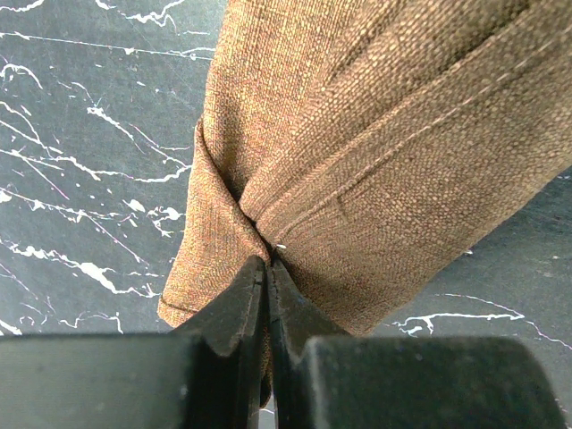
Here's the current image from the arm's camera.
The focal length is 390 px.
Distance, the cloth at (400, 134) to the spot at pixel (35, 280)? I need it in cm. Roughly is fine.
About 27 cm
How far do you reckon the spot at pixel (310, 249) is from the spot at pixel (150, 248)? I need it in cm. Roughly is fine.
About 10 cm
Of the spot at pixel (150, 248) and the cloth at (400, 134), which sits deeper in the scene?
The spot at pixel (150, 248)
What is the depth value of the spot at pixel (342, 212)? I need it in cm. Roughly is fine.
About 11 cm
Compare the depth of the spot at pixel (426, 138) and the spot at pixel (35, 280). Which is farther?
The spot at pixel (35, 280)
